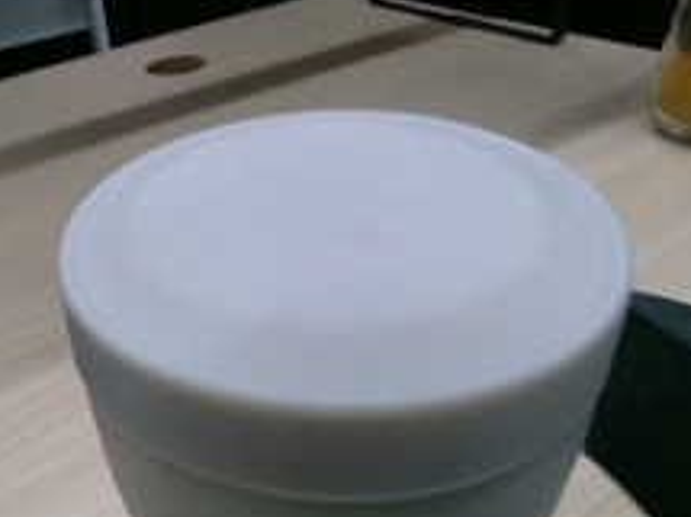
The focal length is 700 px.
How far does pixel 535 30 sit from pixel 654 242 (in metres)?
0.294

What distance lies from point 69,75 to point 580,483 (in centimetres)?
48.7

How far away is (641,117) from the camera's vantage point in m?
0.444

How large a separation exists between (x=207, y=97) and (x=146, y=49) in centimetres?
14.3

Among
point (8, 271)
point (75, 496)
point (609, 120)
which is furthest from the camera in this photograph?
point (609, 120)

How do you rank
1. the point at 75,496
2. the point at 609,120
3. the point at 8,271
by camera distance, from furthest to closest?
the point at 609,120 → the point at 8,271 → the point at 75,496

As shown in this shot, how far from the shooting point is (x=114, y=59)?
57.0 cm

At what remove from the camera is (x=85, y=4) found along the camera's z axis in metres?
1.976

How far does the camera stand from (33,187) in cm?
37.9

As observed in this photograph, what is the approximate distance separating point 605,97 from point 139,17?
2.201 meters

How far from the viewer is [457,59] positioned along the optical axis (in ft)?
1.778

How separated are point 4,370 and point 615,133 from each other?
347mm

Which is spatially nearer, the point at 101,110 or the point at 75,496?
the point at 75,496

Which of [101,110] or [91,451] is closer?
[91,451]

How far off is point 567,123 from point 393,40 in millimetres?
195

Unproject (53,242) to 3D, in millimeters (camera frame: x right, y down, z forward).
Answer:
(-145, -8, 329)

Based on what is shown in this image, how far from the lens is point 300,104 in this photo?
18.71 inches

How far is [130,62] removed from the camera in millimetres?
563

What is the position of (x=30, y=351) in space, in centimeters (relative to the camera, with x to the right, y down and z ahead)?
(-12.5, 3.7, 26.0)

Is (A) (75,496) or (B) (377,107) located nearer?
(A) (75,496)

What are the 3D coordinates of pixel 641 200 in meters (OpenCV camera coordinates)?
(0.136, -0.027, 0.361)

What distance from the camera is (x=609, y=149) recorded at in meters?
0.409

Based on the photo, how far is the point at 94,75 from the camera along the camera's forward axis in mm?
540
